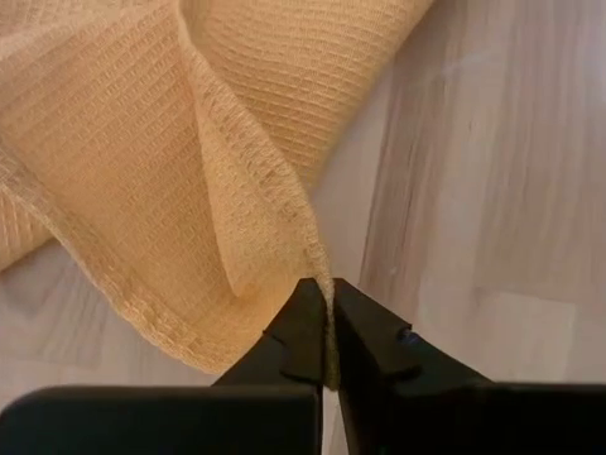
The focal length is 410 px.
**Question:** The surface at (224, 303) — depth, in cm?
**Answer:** The camera is 14.5 centimeters from the surface at (224, 303).

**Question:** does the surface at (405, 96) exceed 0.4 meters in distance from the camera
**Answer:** No.

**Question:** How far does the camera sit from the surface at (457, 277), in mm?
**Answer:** I'd say 184 millimeters.

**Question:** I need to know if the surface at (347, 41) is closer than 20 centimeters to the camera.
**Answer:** Yes.

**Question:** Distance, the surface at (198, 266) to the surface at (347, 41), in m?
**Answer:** They're about 0.096 meters apart.

